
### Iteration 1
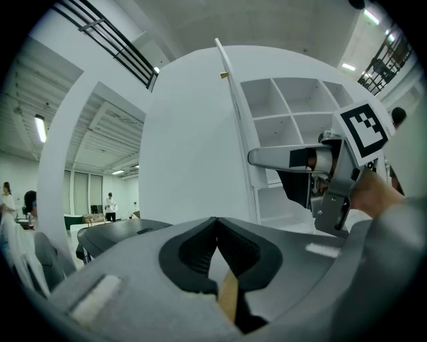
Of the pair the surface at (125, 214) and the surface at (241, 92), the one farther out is the surface at (125, 214).
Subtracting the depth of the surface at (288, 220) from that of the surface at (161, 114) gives 52.9 cm.
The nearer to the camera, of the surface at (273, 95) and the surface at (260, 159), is the surface at (260, 159).

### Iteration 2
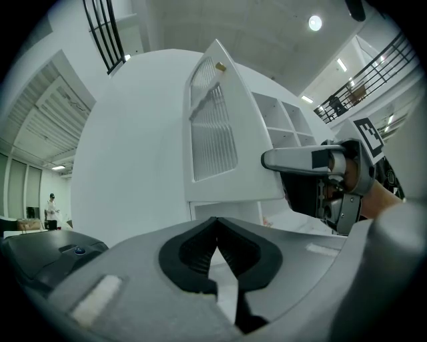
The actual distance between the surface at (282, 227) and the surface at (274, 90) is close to 169.2 cm.
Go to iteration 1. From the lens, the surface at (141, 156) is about 102.1 cm away.
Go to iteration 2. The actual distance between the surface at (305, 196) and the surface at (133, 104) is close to 114.2 cm.
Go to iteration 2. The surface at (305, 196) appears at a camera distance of 11.6 cm.
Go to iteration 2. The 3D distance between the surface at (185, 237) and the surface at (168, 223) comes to 56.2 cm.
